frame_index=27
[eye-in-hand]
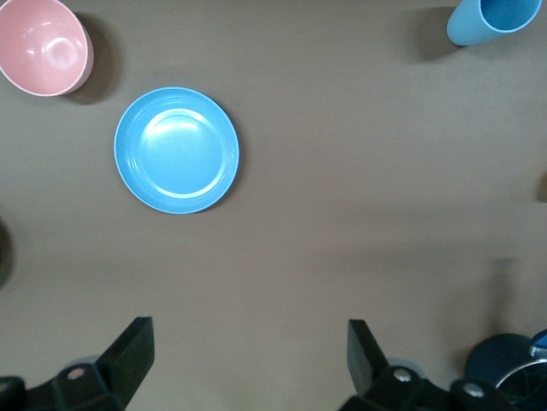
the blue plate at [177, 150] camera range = 0.539 m
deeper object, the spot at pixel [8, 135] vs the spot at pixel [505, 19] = The spot at pixel [8, 135]
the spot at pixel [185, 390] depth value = 0.629 m
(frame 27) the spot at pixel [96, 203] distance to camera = 0.560 m
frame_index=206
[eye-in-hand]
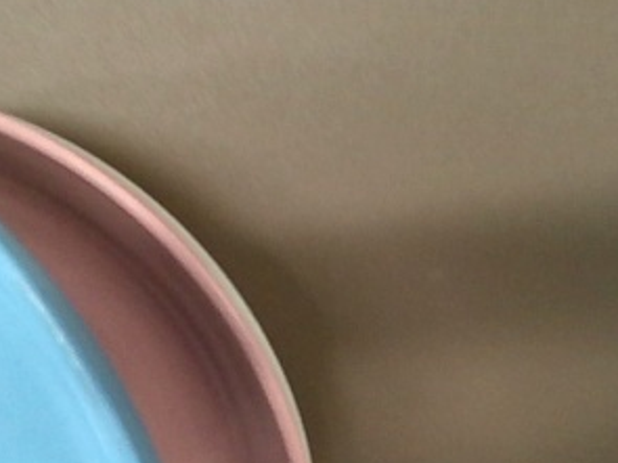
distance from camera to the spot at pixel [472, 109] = 0.182 m
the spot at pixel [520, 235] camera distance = 0.184 m
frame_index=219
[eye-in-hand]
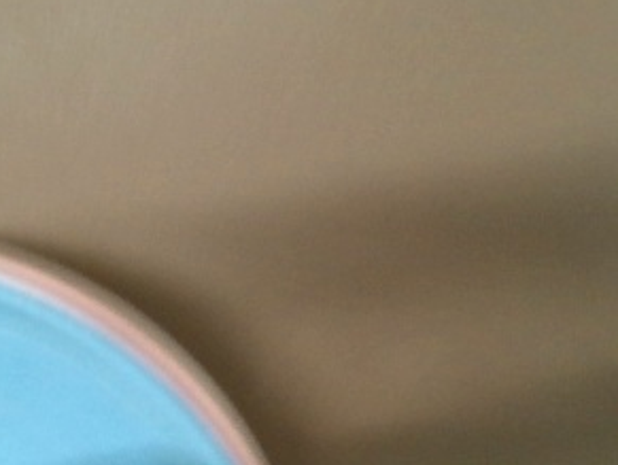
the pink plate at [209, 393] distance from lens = 0.201 m
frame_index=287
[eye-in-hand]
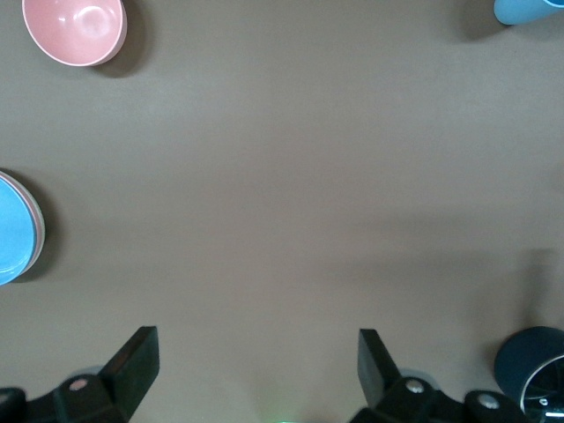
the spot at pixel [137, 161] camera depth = 0.553 m
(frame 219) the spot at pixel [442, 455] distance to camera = 0.219 m
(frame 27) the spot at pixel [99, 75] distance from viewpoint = 0.521 m
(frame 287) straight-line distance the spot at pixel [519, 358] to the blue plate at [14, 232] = 0.872 m
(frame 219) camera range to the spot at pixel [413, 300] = 0.213 m
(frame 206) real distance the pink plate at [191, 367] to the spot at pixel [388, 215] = 0.058 m
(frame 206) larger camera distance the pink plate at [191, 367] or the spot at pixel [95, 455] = The pink plate at [191, 367]
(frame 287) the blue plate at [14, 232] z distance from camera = 0.568 m
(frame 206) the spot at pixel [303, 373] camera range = 0.192 m
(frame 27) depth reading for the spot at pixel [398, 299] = 0.590 m
